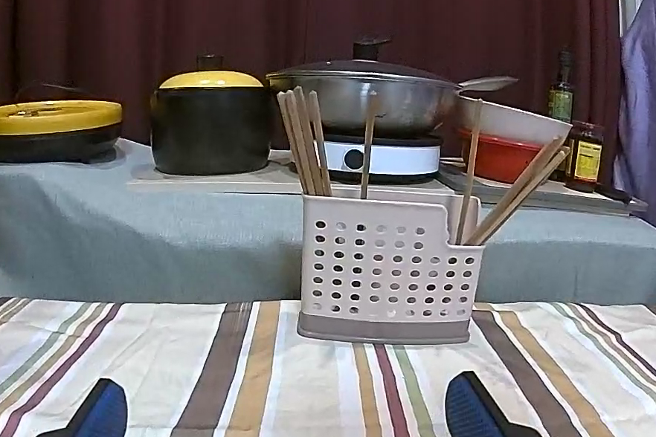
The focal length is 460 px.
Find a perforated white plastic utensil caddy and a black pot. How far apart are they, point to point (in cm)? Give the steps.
Perforated white plastic utensil caddy: pixel (384, 276), depth ≈ 43.8 cm
Black pot: pixel (210, 116), depth ≈ 68.6 cm
Offset across the image ≈ 32.4 cm
Depth offset = 68.6 - 43.8 = 24.8 cm
Straight-line distance = sqrt(offset across the image^2 + depth offset^2) = sqrt(32.4^2 + 24.8^2) = 40.8 cm
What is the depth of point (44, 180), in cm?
61.5
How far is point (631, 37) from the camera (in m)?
0.762
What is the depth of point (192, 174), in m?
0.726
